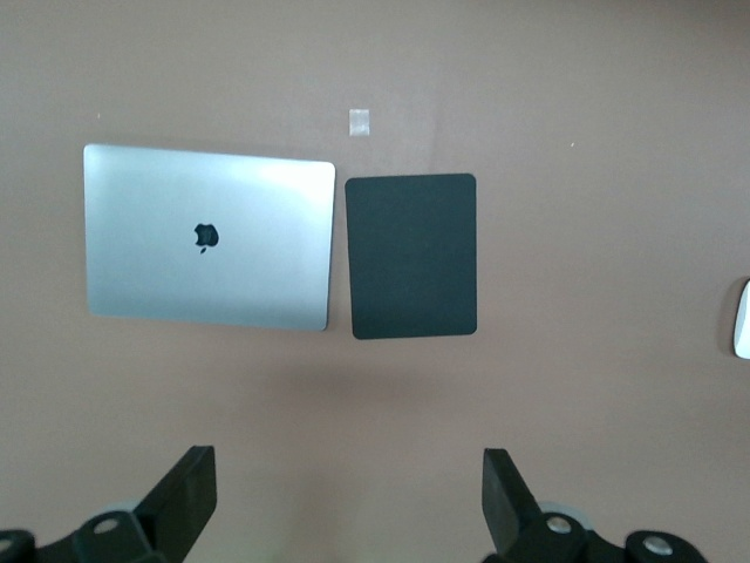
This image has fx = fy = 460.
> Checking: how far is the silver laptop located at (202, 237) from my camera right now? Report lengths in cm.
56 cm, roughly.
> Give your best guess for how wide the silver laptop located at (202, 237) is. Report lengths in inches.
I'd say 8 in.
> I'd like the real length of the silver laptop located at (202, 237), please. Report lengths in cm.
30 cm end to end.
